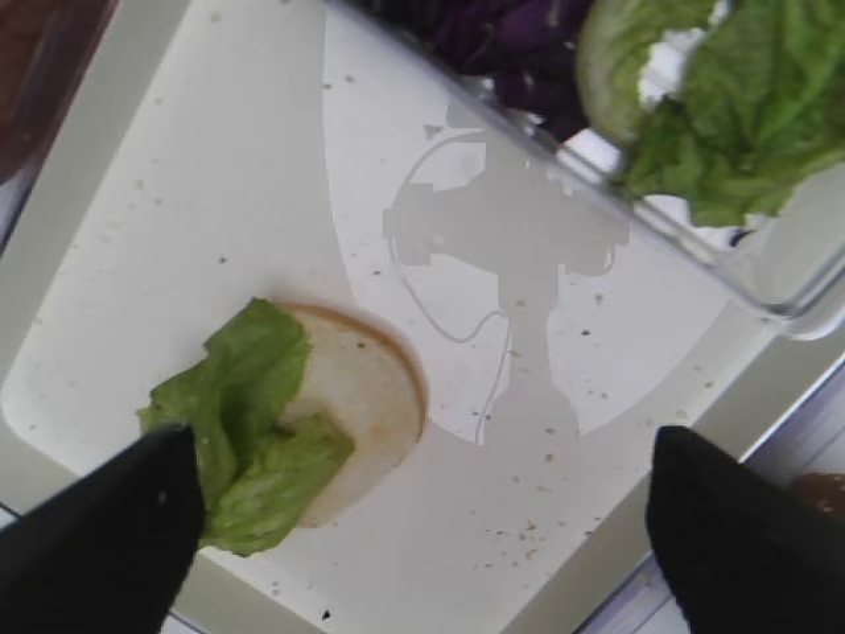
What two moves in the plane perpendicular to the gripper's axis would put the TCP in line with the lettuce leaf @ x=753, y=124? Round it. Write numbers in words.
ten centimetres right, then five centimetres up

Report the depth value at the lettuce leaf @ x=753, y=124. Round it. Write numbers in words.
nineteen centimetres

